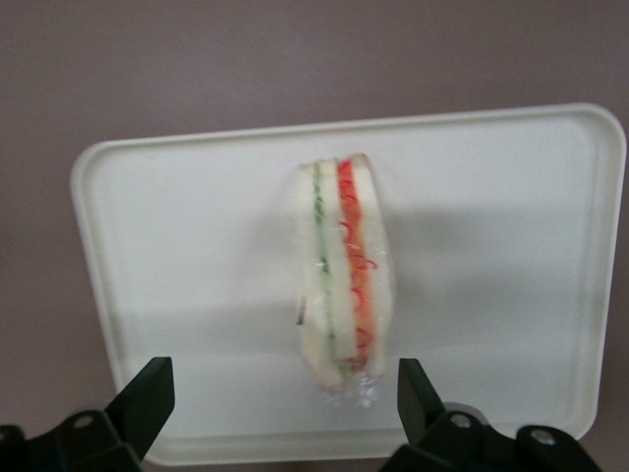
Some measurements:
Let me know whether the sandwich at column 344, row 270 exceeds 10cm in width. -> no
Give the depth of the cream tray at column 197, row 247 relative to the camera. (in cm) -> about 28.4cm
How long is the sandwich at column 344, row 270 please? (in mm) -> about 145mm
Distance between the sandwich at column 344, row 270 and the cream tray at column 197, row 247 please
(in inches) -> about 4.7in
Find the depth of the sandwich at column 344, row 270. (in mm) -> about 228mm
